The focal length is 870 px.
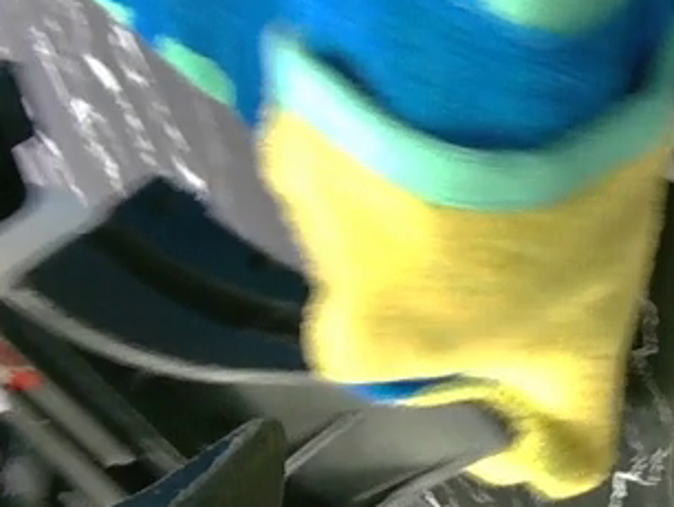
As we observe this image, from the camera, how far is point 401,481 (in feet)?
0.633

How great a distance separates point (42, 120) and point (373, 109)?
0.546 metres

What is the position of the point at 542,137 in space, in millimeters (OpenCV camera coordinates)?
(28, -16, 115)

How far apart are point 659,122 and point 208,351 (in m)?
0.123

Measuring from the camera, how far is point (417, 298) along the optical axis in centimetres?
13.5

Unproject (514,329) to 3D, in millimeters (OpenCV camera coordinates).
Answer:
(29, 13, 140)

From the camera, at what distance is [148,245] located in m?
0.228

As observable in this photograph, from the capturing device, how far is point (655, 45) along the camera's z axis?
0.386ft

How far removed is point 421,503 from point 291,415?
183mm

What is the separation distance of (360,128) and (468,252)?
0.024 meters

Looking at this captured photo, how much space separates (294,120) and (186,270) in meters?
0.101

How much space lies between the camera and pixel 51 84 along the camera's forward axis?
0.547 metres

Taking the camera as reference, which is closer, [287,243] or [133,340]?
[133,340]

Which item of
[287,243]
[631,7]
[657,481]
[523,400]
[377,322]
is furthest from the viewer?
[287,243]

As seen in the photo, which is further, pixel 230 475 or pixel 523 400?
pixel 523 400

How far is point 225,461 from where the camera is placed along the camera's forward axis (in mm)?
122

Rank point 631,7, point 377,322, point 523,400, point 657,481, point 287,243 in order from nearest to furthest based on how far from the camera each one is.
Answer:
point 631,7 → point 377,322 → point 523,400 → point 657,481 → point 287,243

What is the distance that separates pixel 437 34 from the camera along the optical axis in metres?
0.111

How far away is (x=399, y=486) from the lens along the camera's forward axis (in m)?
0.194

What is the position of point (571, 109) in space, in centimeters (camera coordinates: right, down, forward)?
(3.1, -1.9, 11.3)

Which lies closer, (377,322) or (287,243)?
(377,322)

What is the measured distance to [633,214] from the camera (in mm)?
131

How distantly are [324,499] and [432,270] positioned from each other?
10.0cm
